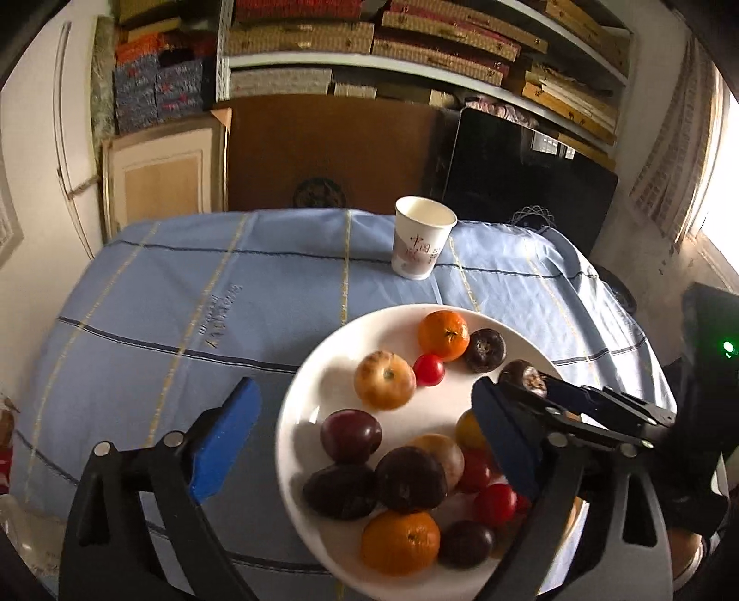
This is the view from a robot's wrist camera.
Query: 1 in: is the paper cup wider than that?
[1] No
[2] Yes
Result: [2]
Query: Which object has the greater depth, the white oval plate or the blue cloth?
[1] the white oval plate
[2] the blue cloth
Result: [2]
